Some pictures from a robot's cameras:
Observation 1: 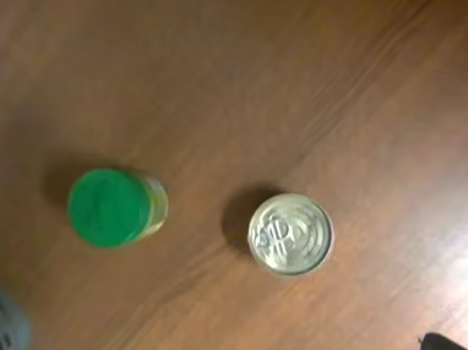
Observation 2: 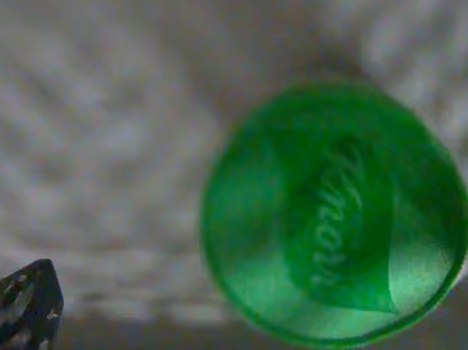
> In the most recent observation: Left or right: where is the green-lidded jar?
Right.
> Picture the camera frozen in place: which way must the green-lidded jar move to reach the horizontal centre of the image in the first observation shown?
Right.
